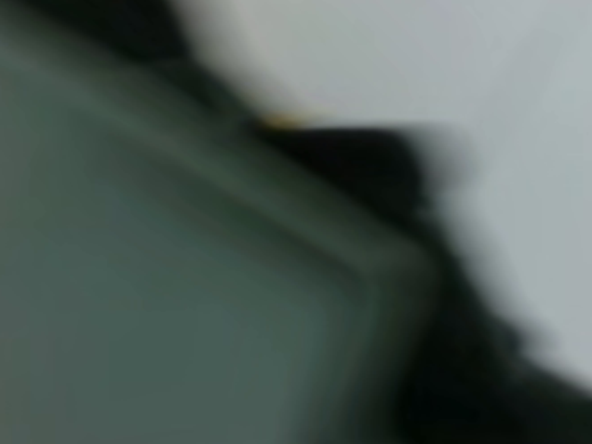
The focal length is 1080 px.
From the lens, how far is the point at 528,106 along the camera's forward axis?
27.28 inches

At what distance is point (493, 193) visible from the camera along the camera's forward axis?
2.333 feet

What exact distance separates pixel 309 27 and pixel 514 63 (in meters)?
0.14

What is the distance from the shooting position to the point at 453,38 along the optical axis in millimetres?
644

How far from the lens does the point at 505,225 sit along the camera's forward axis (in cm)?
73.7

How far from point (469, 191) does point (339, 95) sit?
12.1cm

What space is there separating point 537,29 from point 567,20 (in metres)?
0.02

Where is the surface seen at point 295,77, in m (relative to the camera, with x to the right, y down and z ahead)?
(0.000, -0.082, 0.612)

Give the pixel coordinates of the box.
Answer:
(100, 330)

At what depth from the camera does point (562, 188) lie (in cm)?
76.3

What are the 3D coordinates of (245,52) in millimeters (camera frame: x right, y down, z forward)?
(-28, -94, 597)

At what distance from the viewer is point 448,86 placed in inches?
25.94

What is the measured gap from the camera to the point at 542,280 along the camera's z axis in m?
0.80

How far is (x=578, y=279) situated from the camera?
32.95 inches
